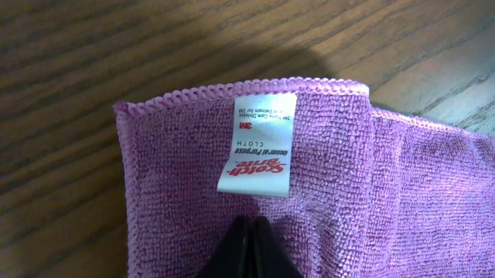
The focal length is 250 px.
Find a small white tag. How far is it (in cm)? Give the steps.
Position in the image: (257, 169)
Endpoints: (252, 194), (260, 95)
Size in the image = √((260 − 252)² + (194 − 95)²) = 99 px
Real size ≈ 3.6 cm
Depth = focal length × real size / size in the image = 250 × 3.6 / 99 = 9.1 cm
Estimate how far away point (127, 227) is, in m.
0.085
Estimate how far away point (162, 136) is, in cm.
8.5
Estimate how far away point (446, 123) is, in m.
0.134
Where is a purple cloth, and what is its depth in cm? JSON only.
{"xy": [385, 215], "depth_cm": 11.2}
